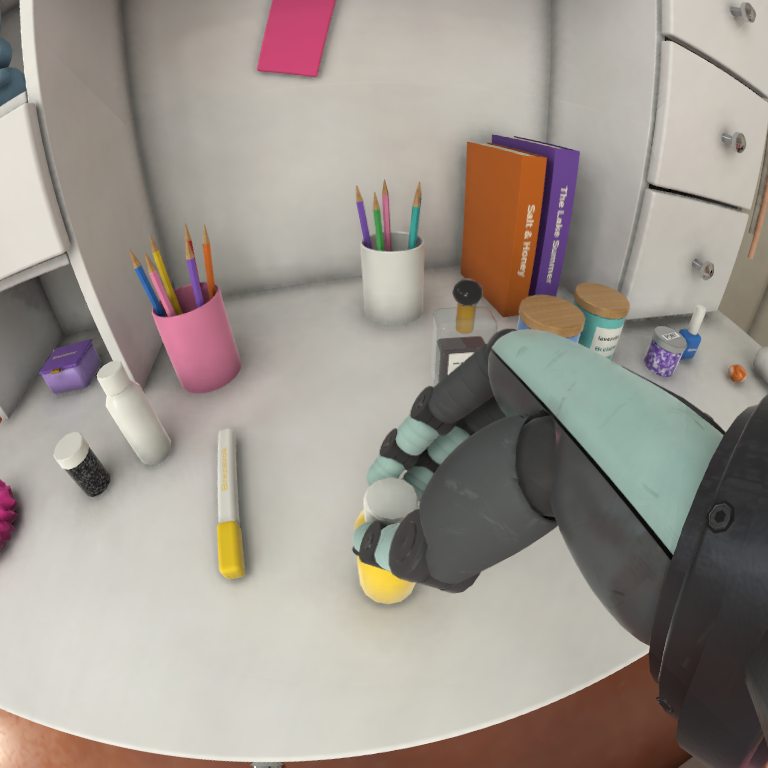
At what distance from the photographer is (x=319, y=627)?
198 mm

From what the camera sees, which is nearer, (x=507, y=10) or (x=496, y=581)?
(x=496, y=581)

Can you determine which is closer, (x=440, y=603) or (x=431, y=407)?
(x=431, y=407)

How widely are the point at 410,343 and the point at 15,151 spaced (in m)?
0.435

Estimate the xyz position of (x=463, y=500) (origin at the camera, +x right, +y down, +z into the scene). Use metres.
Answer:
(0.017, 0.025, 0.079)

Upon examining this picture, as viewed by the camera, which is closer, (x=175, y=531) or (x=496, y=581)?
(x=496, y=581)

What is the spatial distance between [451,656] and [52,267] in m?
0.444

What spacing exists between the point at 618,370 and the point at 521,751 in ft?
3.234

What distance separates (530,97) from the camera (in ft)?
1.348

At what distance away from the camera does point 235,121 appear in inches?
14.79

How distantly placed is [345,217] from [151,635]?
1.674ft

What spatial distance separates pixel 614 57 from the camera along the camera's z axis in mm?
269

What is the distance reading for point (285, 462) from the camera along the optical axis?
0.975ft

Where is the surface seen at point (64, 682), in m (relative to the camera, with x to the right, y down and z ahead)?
(-0.219, 0.205, 0.140)

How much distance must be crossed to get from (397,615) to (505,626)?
0.217ft

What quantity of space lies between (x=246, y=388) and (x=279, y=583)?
20.6cm

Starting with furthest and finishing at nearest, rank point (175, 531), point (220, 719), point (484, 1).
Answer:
point (484, 1)
point (175, 531)
point (220, 719)

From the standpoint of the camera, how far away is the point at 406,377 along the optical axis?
0.372 metres

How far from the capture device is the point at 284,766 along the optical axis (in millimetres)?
167

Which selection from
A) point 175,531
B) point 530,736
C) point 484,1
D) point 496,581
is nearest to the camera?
point 496,581

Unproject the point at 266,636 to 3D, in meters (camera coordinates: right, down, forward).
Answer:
(-0.071, 0.153, 0.192)

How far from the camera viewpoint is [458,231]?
53.6 centimetres

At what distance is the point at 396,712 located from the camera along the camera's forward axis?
15.7 cm
